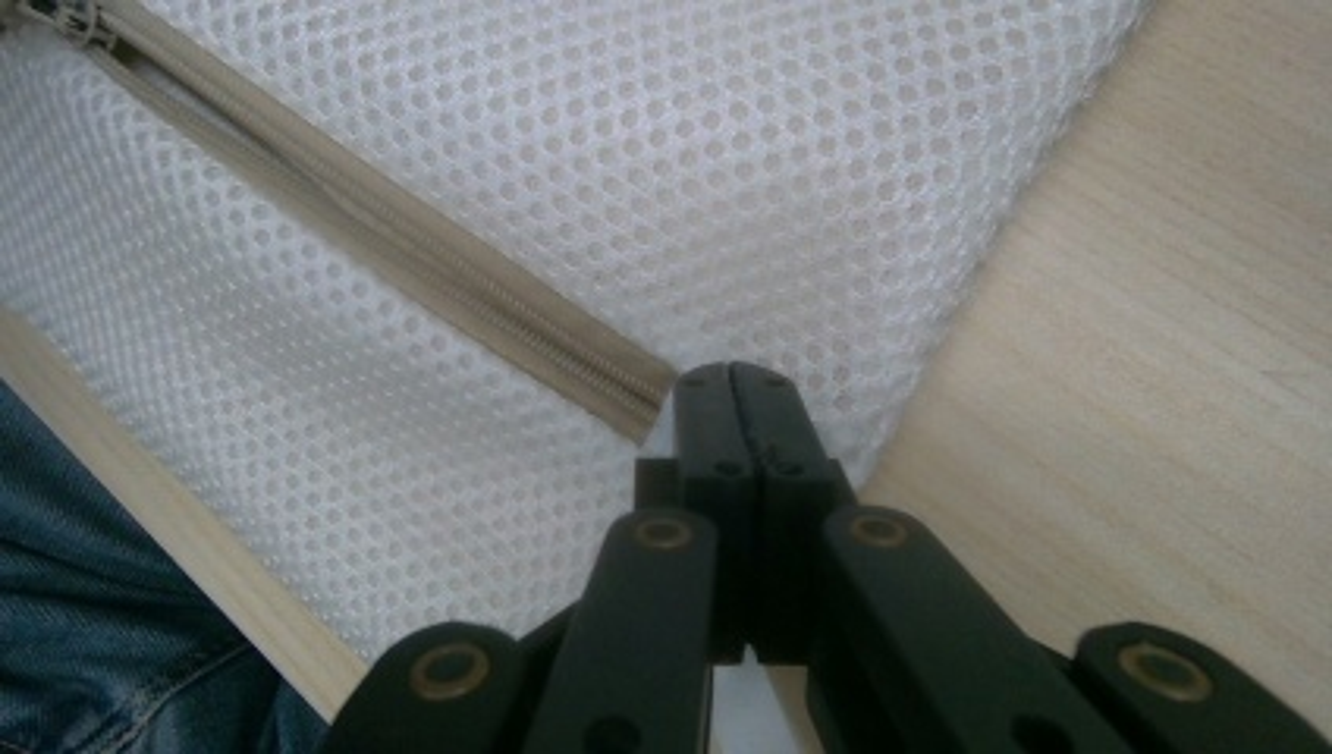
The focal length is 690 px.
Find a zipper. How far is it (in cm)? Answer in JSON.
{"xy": [438, 262], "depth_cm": 10.4}
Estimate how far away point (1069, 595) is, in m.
0.10
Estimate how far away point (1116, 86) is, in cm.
10.5
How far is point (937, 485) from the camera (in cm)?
10.9
